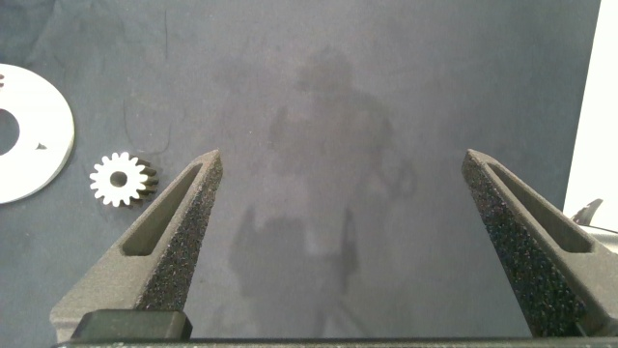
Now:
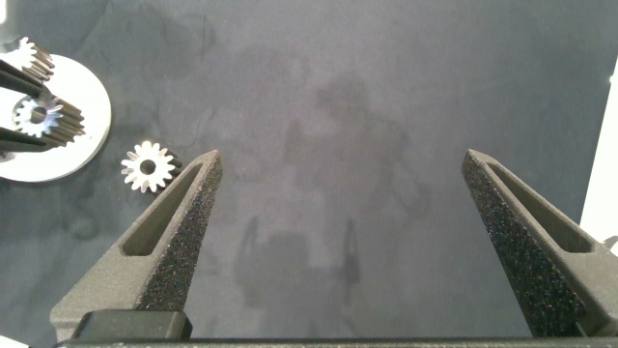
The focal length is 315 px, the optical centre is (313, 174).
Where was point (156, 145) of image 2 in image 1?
[125, 154]
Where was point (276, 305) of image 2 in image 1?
[268, 308]
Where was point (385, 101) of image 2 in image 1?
[364, 89]
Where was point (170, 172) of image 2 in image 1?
[143, 182]
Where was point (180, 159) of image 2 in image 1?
[153, 166]
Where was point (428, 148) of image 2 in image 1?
[411, 134]
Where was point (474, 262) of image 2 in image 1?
[464, 246]
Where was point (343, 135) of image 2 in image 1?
[323, 128]
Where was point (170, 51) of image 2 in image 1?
[131, 51]
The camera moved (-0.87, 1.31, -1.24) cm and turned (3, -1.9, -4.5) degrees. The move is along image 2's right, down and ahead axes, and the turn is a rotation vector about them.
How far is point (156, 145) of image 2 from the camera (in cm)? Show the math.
In image 1: (125, 154)
Lens distortion: small
Without the rotation = (125, 154) rotated by (-3, 1.9, 4.5) degrees = (141, 157)
Shift in x = 141 - 156 = -15 px
Pixels from centre = 141 - 313 = -172 px
Depth = (focal length × move right - pixels from centre × move ahead) / shift = (315 × (-0.87) - (-172) × (-1.24)) / (-15) = (-274.05 - 213.28) / (-15) = -487.33 / (-15) = 32.5 cm
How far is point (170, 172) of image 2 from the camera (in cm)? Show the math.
In image 1: (143, 182)
Lens distortion: small
Without the rotation = (143, 182) rotated by (-3, 1.9, 4.5) degrees = (155, 185)
Shift in x = 155 - 170 = -15 px
Pixels from centre = 155 - 313 = -158 px
Depth = (focal length × move right - pixels from centre × move ahead) / shift = (315 × (-0.87) - (-158) × (-1.24)) / (-15) = (-274.05 - 195.92) / (-15) = -469.97 / (-15) = 31.3 cm
